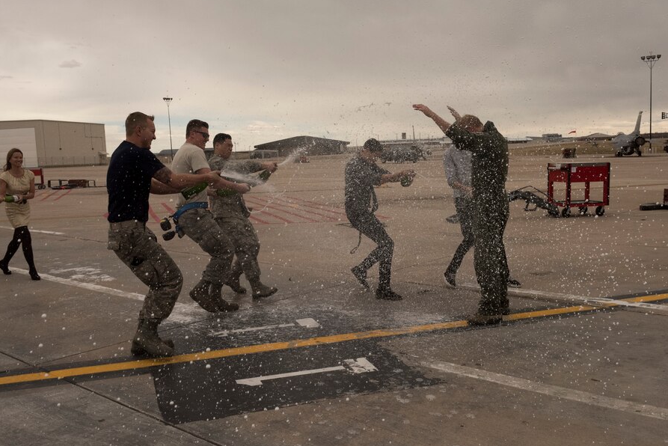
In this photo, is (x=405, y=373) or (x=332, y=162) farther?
(x=332, y=162)

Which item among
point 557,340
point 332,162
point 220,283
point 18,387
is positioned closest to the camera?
point 18,387

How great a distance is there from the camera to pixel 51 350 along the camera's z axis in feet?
17.2

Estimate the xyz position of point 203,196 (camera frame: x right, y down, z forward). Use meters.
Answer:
(-1.42, -0.29, 6.43)

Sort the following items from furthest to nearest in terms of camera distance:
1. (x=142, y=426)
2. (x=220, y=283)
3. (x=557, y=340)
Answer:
(x=220, y=283) → (x=557, y=340) → (x=142, y=426)

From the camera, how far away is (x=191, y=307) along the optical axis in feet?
22.0

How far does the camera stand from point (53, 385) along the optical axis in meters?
4.39

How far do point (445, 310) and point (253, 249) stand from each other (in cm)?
236

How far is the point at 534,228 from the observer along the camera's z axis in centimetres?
1269

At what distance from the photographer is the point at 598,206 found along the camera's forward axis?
14.7 meters

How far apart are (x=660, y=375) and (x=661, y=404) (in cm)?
56

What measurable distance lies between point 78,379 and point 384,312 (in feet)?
10.0

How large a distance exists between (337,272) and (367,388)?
432 centimetres

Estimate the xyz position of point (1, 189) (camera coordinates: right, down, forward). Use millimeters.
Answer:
(-4891, -488, 8707)

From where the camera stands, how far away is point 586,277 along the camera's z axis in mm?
7744

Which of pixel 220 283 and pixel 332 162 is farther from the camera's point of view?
pixel 332 162

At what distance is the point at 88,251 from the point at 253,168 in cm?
501

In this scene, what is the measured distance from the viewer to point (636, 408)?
3.79 meters

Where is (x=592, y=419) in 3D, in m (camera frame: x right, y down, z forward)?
(1.59, 1.21, 3.65)

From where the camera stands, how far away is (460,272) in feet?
27.1

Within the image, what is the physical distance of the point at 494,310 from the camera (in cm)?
576

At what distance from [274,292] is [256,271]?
0.34 metres
